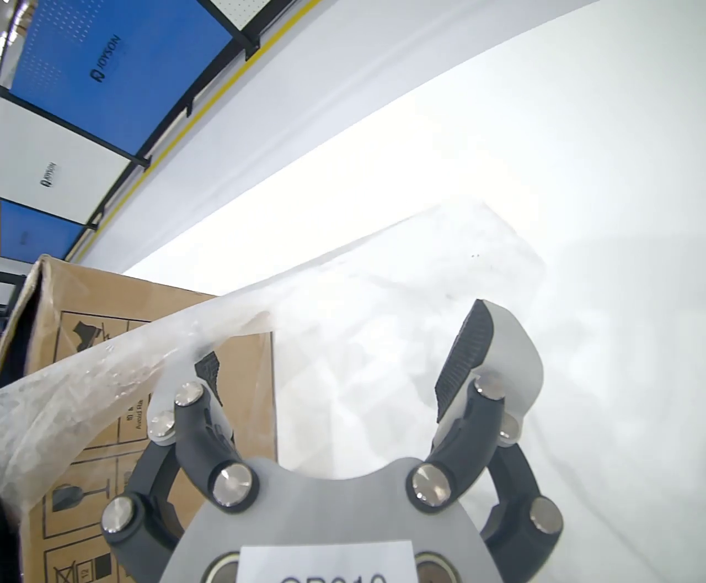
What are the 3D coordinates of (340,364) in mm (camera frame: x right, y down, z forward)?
(-5, 57, 204)

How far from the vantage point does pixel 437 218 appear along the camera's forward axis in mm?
180

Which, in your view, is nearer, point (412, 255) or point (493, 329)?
point (493, 329)

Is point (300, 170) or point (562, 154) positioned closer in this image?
point (562, 154)

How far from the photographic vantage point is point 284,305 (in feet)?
0.807

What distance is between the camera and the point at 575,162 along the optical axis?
14.0cm

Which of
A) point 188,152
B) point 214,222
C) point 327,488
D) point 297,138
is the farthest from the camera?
point 188,152

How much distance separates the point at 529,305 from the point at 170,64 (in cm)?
195.5

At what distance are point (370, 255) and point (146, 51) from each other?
1872 millimetres

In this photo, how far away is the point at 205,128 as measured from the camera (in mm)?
1441

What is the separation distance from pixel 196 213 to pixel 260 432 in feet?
4.697

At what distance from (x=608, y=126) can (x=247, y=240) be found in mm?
305

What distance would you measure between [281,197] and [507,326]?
25.1 centimetres

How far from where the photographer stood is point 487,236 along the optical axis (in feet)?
0.526

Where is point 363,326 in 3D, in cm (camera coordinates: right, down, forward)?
(1.3, 2.7, 19.9)

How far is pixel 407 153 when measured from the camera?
202 mm

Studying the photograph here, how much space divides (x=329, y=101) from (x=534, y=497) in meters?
1.229

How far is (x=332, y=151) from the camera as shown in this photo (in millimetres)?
247

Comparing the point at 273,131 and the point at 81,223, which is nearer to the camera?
the point at 273,131

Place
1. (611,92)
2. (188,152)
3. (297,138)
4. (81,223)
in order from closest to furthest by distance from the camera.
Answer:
(611,92) → (297,138) → (188,152) → (81,223)

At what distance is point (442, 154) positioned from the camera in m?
0.186

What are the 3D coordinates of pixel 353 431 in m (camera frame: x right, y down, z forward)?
(0.005, 0.101, 0.190)

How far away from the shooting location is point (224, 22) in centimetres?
118.4
